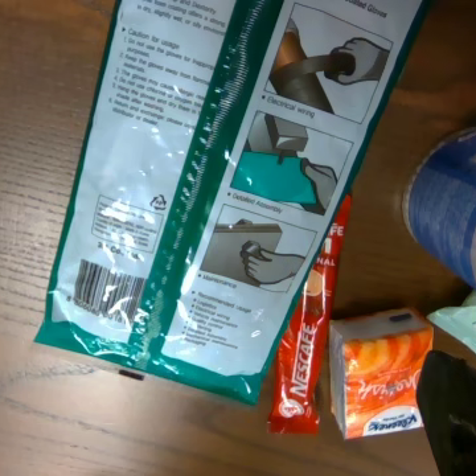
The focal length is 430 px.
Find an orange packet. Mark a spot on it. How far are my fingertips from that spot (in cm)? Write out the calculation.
Where the fingertips would meet: pixel (192, 393), depth ≈ 9.5 cm
Orange packet: pixel (380, 343), depth ≈ 23.4 cm
Ahead = object depth - fingertip depth = 23.4 - 9.5 = 13.9 cm
Right of the fingertips ≈ 10.2 cm
Down from the fingertips ≈ 2.4 cm
Straight-line distance = sqrt(ahead^2 + right^2 + down^2) = sqrt(13.9^2 + 10.2^2 + 2.4^2) = 17.4 cm
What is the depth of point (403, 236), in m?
0.241
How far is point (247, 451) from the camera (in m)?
0.296
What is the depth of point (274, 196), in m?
0.214
